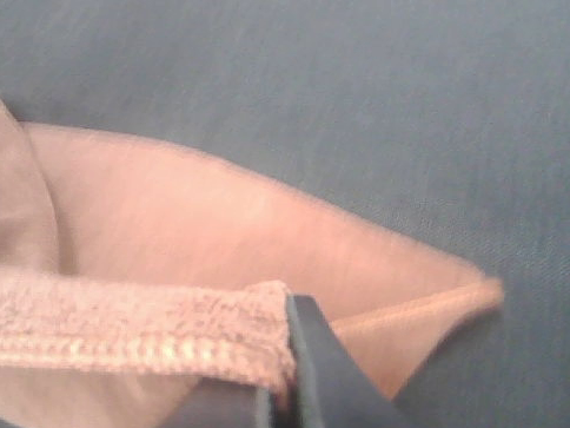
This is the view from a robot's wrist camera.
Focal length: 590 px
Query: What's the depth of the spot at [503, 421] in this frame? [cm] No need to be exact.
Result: 27
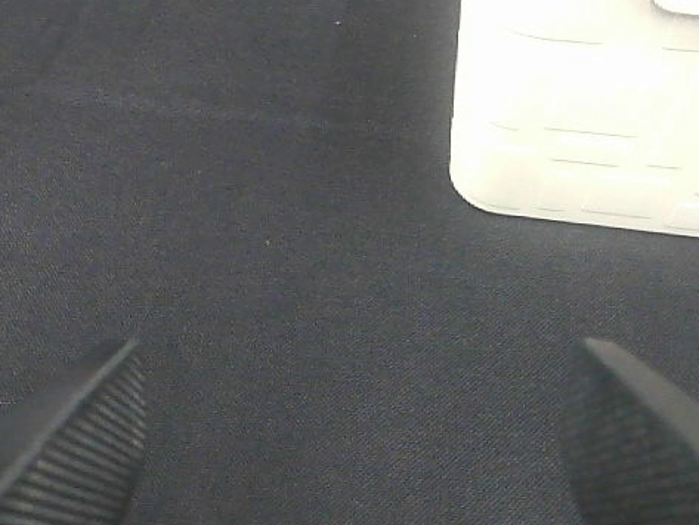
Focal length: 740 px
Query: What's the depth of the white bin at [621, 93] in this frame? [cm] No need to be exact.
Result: 34
